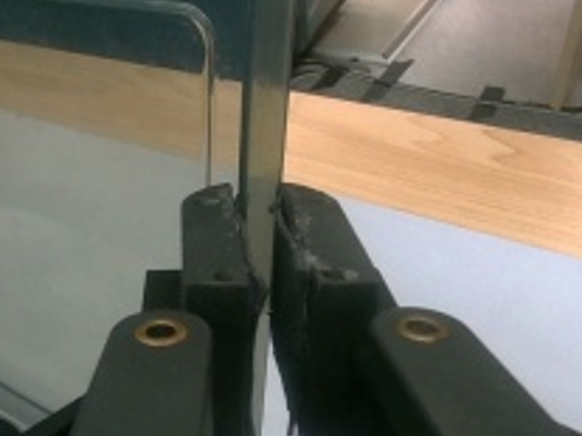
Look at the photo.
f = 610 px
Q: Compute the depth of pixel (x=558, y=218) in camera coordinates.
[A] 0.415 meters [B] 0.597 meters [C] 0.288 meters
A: [C] 0.288 meters
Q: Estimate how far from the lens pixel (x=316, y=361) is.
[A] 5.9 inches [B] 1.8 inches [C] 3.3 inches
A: [C] 3.3 inches
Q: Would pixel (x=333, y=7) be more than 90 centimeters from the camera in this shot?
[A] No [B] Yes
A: [B] Yes
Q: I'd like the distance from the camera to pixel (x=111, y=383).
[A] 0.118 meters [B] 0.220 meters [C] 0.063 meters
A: [C] 0.063 meters
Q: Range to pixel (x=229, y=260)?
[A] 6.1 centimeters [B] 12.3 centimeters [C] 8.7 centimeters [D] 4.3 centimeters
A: [C] 8.7 centimeters
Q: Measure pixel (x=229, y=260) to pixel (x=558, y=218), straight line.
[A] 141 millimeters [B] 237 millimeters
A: [B] 237 millimeters
